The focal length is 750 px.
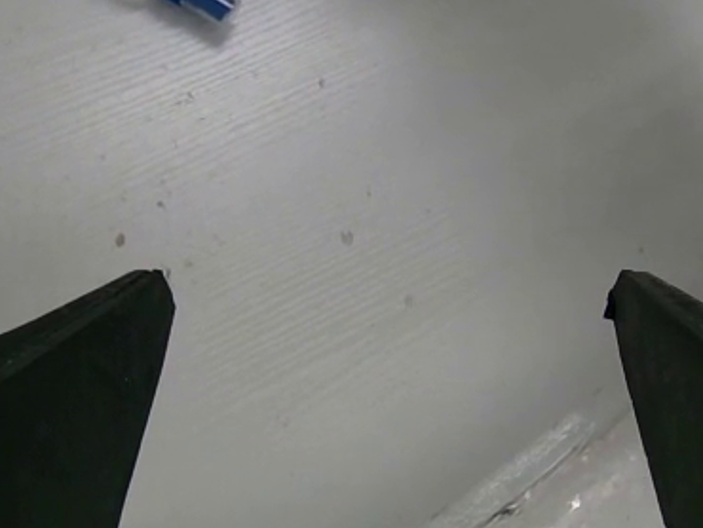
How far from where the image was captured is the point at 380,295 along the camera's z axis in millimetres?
384

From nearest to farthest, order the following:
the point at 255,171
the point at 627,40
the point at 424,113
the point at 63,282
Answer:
1. the point at 63,282
2. the point at 255,171
3. the point at 424,113
4. the point at 627,40

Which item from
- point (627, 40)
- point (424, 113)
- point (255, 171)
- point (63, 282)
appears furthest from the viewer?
point (627, 40)

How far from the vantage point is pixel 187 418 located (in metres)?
0.353

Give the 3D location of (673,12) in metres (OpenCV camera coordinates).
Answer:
(0.212, -0.165, 0.460)

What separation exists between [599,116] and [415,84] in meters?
0.119

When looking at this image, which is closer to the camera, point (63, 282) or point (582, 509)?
point (63, 282)

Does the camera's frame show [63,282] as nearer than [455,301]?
Yes

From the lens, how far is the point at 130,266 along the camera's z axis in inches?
13.99

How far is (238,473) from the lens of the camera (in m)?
0.355

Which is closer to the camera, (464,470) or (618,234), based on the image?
(464,470)

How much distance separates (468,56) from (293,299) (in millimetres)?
171

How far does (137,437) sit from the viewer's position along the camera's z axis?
14.1 cm

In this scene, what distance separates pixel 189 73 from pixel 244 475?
19.6 centimetres

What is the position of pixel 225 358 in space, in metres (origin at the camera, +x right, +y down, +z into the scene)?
(-0.059, 0.043, 0.360)

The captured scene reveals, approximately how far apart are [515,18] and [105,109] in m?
0.236

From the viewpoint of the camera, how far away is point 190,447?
0.352 metres

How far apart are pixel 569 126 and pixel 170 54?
22.7 centimetres

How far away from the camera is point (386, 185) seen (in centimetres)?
39.3

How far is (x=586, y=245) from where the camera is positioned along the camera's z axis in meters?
0.419

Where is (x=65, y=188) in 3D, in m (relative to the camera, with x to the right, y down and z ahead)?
(-0.131, -0.035, 0.353)

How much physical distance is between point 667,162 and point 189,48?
0.289 m

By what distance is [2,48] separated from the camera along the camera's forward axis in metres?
0.354
